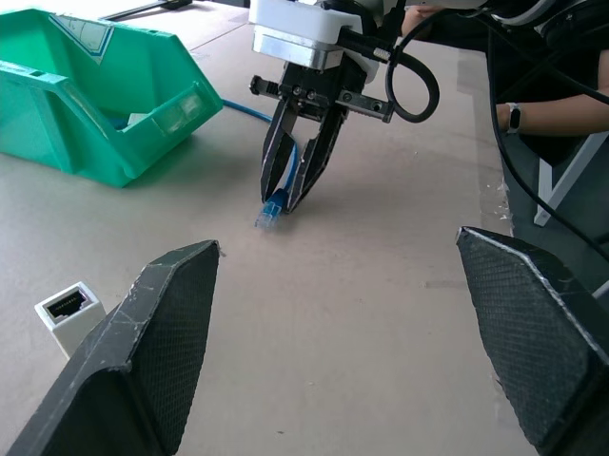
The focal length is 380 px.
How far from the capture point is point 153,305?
65 mm

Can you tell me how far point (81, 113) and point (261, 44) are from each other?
12.0 centimetres

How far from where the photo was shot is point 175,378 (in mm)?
71

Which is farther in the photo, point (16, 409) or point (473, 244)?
point (16, 409)

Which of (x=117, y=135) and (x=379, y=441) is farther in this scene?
(x=117, y=135)

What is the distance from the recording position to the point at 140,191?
26.5cm

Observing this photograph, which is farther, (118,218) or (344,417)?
(118,218)

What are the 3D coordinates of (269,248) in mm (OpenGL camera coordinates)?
(-21, -12, -230)

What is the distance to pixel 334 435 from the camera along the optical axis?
152 mm

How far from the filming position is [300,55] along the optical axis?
0.205 metres

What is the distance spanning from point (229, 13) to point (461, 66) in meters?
0.418

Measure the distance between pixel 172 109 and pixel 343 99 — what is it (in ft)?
0.445

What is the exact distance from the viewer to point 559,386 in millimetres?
63

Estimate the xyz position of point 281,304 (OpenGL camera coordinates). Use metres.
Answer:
(-0.013, -0.041, -0.200)

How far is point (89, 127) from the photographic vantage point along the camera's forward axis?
235 mm

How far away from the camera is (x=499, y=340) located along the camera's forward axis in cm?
8.2

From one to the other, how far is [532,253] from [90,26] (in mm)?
376
